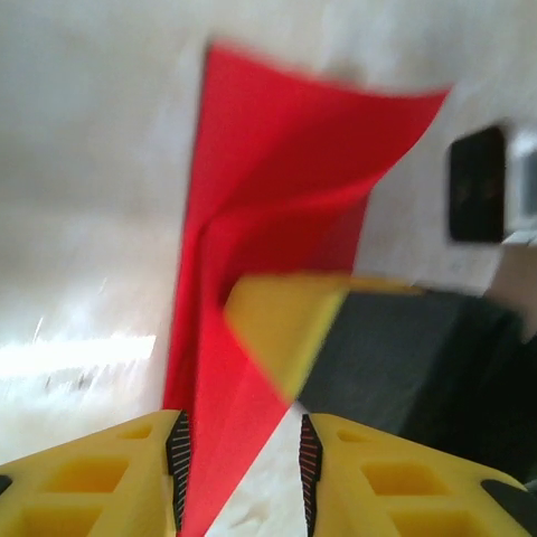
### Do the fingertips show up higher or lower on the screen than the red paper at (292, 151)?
lower

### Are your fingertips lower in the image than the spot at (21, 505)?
no

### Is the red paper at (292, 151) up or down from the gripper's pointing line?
up

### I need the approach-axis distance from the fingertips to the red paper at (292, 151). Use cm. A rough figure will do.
9

